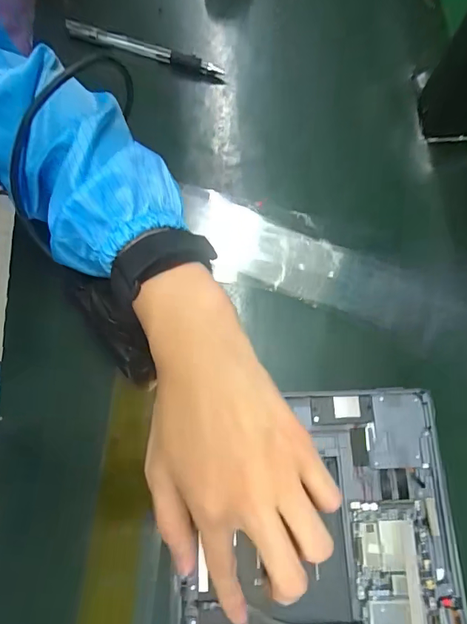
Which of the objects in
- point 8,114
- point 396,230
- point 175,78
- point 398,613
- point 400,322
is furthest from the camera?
point 175,78

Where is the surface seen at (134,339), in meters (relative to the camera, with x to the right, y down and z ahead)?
(-0.065, 0.021, 0.267)

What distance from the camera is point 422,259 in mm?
355

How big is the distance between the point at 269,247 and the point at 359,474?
18.5 centimetres

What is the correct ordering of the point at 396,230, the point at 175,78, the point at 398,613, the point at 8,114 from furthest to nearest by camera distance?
1. the point at 175,78
2. the point at 396,230
3. the point at 8,114
4. the point at 398,613

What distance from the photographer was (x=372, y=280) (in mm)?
344

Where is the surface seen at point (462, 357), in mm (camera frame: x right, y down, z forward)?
(167, 38, 319)

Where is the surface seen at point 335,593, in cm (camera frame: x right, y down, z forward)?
(6.1, 17.1, 23.5)

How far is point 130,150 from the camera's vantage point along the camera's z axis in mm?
264

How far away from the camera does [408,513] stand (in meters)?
0.253

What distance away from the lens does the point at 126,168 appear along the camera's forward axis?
10.12 inches

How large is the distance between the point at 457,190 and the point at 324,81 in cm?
39.8

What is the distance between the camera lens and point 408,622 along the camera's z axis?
0.230 m

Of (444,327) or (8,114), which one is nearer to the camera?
(8,114)

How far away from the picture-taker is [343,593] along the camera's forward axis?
0.235 meters

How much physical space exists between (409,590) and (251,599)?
95mm

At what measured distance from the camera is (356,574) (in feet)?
0.787

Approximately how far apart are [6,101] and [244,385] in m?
0.221

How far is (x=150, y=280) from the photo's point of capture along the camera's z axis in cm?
24.1

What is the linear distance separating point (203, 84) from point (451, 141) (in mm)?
226

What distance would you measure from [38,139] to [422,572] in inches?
14.13

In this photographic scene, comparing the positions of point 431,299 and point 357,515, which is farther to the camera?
point 431,299

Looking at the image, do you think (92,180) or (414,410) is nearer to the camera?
(92,180)
